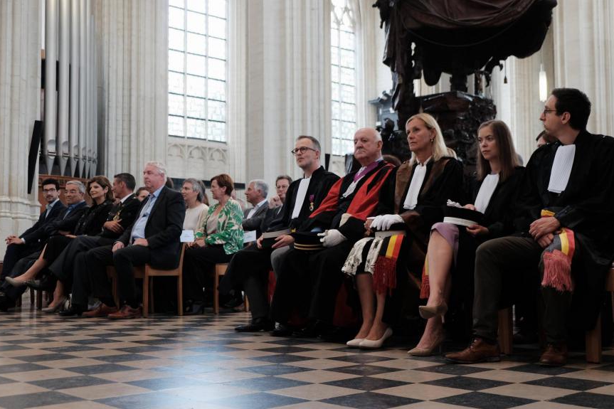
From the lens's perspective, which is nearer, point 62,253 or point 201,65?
point 62,253

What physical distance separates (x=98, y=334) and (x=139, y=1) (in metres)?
13.6

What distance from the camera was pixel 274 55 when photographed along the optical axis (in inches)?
497

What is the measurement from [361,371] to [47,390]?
4.60 feet

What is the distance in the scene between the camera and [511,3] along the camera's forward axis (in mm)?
7435

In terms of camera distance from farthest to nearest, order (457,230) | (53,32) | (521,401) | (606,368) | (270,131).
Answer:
(53,32), (270,131), (457,230), (606,368), (521,401)

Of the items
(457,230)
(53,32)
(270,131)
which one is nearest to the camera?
(457,230)

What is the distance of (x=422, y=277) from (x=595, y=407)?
6.43ft

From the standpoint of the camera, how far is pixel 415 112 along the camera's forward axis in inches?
325

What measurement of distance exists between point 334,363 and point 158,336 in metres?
1.79

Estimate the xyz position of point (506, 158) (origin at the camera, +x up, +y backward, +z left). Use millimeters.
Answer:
(278, -4405, -1214)

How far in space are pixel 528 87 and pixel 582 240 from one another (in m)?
21.9

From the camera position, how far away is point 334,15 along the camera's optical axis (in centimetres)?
2478

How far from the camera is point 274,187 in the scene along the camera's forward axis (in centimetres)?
1235

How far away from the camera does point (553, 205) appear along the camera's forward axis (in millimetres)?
3984

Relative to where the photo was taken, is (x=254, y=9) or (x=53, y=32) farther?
(x=53, y=32)

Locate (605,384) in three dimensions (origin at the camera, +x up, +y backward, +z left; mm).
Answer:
(-752, -3021, -1245)

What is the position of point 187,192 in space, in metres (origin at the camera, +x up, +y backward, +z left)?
(0.14, -8.34, 1.38)

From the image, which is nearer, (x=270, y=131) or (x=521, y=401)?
(x=521, y=401)

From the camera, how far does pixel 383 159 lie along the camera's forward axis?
5464 mm

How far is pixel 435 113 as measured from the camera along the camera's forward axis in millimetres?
8431

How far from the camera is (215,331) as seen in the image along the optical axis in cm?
547

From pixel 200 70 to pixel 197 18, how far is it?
1.50m
